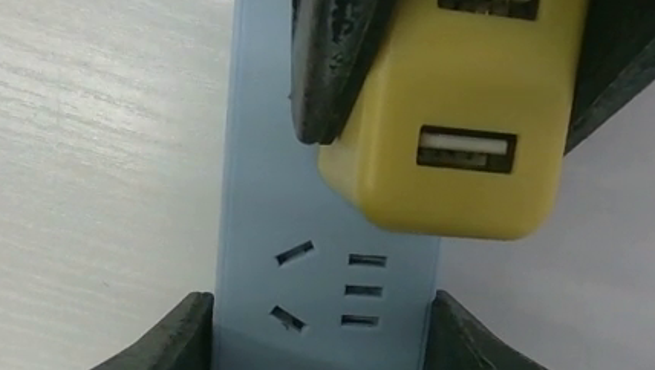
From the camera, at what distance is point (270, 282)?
0.418 feet

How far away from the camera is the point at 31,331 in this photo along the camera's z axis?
0.16 meters

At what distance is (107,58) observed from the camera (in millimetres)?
147

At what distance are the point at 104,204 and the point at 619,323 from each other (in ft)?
0.44

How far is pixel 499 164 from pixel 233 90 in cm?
5.9

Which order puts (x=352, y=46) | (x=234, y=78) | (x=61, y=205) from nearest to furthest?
1. (x=352, y=46)
2. (x=234, y=78)
3. (x=61, y=205)

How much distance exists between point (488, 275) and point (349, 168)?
0.305 ft

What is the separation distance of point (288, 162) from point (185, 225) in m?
0.04

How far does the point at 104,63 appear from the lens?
147 mm

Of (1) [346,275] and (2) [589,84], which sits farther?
(1) [346,275]

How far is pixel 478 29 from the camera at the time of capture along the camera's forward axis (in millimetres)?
77

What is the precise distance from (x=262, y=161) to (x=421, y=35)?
55 millimetres

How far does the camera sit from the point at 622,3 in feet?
0.24

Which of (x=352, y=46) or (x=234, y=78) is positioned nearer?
(x=352, y=46)

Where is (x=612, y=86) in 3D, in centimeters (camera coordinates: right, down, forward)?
(3.4, -1.2, 7.9)

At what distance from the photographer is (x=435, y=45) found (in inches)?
3.01

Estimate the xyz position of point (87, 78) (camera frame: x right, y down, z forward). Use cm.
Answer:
(-5.3, -2.3, 14.8)

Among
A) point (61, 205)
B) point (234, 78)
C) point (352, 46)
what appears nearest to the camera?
point (352, 46)

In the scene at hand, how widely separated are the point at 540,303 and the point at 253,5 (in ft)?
0.34

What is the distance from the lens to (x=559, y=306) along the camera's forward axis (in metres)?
0.17

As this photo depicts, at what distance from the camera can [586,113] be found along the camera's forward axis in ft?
0.27

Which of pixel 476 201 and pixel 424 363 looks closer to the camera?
pixel 476 201

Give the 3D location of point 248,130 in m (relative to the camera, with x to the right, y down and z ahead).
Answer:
(-0.015, -0.010, 0.124)
